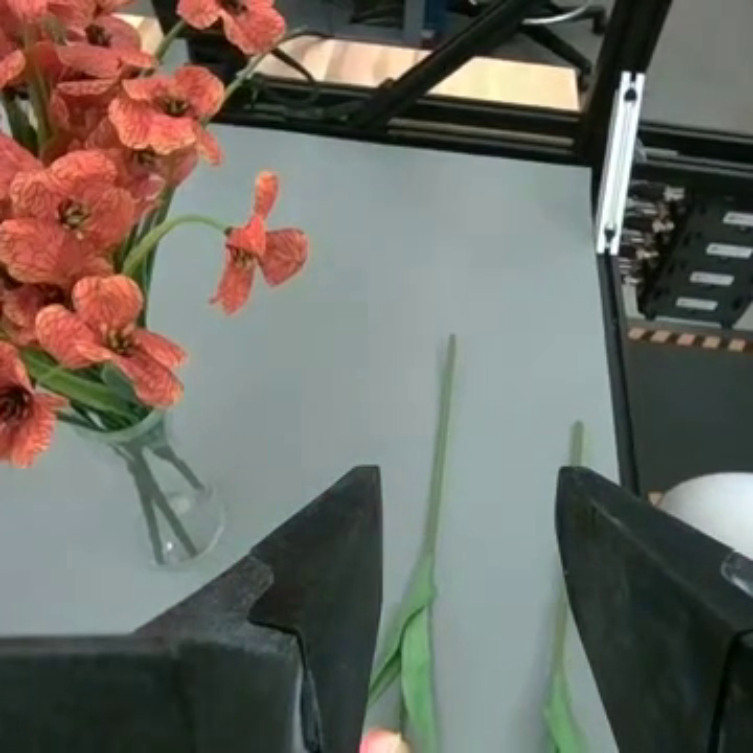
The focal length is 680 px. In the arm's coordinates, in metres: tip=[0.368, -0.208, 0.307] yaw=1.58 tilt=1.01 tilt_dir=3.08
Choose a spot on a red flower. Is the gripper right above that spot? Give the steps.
Red flower: pixel (88, 335)
Spot straight below the gripper: below the image
Gap right in the image ~ -0.090 m
Gap up in the image ~ 0.067 m
Image right, in the arm's axes = (cos(yaw), sin(yaw)) = (cos(1.58), sin(1.58)) = (-0.009, 1.000)
Image up, in the arm's axes = (-sin(yaw), cos(yaw)) = (-1.000, -0.009)
Move = gap right * image right + gap up * image up = -0.090 * (-0.009, 1.000) + 0.067 * (-1.000, -0.009) = (-0.066, -0.091) m
Goal = tip + move = (0.368, -0.208) + (-0.066, -0.091) = (0.302, -0.299) m
Distance to move = sqrt((-0.066)**2 + (-0.091)**2) = 0.112 m
Lined up (within 0.02 m)? 0.112 >= 0.02, so no
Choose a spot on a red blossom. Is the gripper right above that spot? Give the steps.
Red blossom: pixel (272, 252)
Spot straight below the gripper: below the image
Gap right in the image ~ -0.043 m
Gap up in the image ~ 0.084 m
Image right, in the arm's axes = (cos(yaw), sin(yaw)) = (cos(1.58), sin(1.58)) = (-0.009, 1.000)
Image up, in the arm's axes = (-sin(yaw), cos(yaw)) = (-1.000, -0.009)
Move = gap right * image right + gap up * image up = -0.043 * (-0.009, 1.000) + 0.084 * (-1.000, -0.009) = (-0.084, -0.044) m
Goal = tip + move = (0.368, -0.208) + (-0.084, -0.044) = (0.284, -0.252) m
Distance to move = sqrt((-0.084)**2 + (-0.044)**2) = 0.095 m
Lined up (within 0.02 m)? 0.095 >= 0.02, so no
